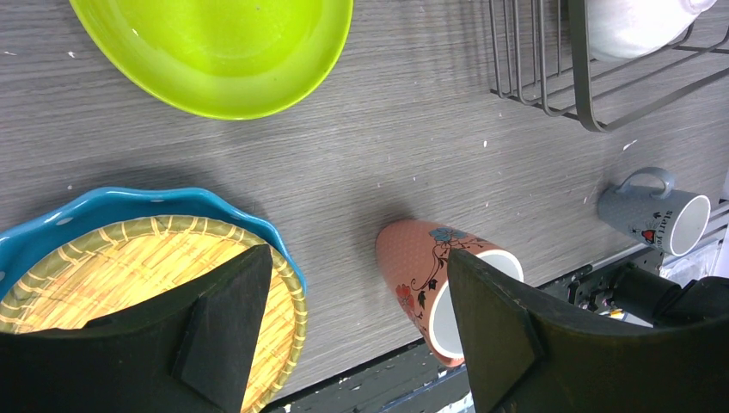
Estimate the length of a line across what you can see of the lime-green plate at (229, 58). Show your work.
Real size ≈ 12.5 cm
Edge pixels: (110, 59), (336, 59)
Apparent size = 336 - 110 = 226 px
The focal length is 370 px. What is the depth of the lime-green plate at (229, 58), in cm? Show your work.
Depth = focal length × real size / apparent size = 370 × 12.5 / 226 = 20.5 cm
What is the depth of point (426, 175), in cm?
32.5
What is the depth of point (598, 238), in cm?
47.8
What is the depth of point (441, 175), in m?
0.332
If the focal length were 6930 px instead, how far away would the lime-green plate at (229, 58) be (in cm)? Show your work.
Depth = focal length × real size / apparent size = 6930 × 12.5 / 226 = 383.3 cm
